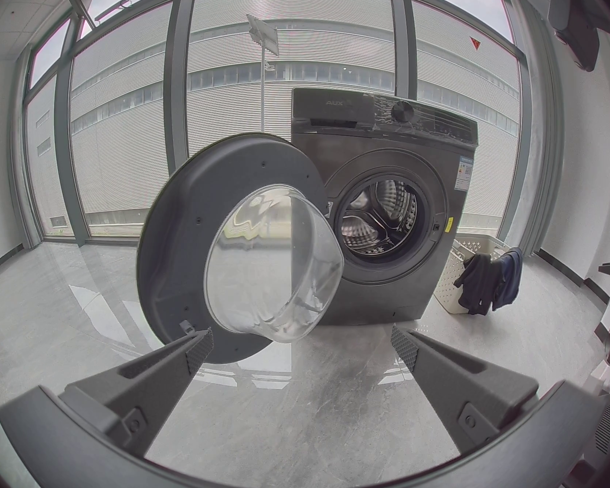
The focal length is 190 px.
am i right that the spot at pixel [244, 336] is further from camera than the spot at pixel [206, 263]
Yes or no? Yes
What's the depth to the open door at [233, 248]? (in metres) 0.263 meters
Can you see whether the spot at pixel [215, 291] or the spot at pixel [347, 226] is farther from the camera? The spot at pixel [347, 226]
